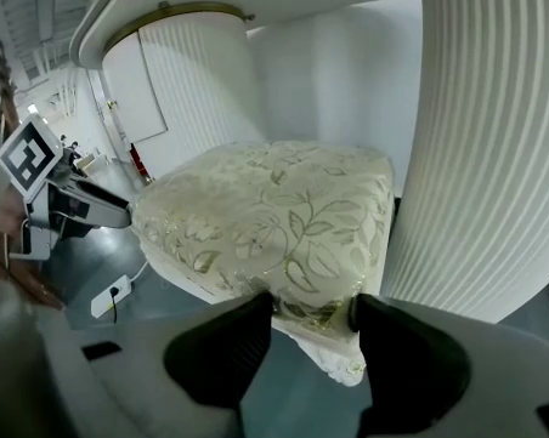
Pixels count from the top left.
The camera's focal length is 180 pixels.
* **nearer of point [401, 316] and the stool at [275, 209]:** point [401, 316]
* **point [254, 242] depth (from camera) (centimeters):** 11.6
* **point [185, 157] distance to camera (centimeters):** 40.7
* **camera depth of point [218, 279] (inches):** 4.7
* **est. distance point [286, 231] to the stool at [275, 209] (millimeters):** 18
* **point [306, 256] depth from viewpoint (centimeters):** 10.1
